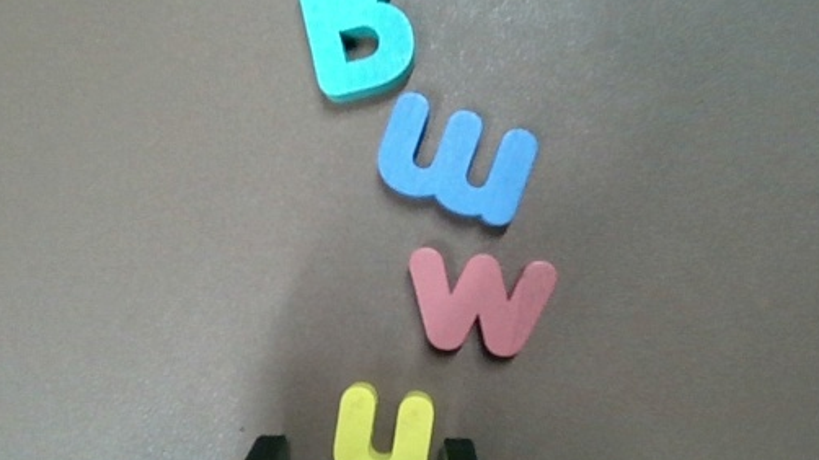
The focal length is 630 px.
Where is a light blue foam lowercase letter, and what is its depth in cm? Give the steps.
Pixel: (356, 13)
Edge pixels: (306, 35), (403, 13)
Size in the image = sqrt((403 - 306)^2 + (35 - 13)^2) = 99 px
True size: about 2.4 cm
Distance = focal length * true size / size in the image = 630 * 2.4 / 99 = 15.3 cm
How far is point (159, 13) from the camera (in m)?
0.17
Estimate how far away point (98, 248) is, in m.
0.17
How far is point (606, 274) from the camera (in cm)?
15.9
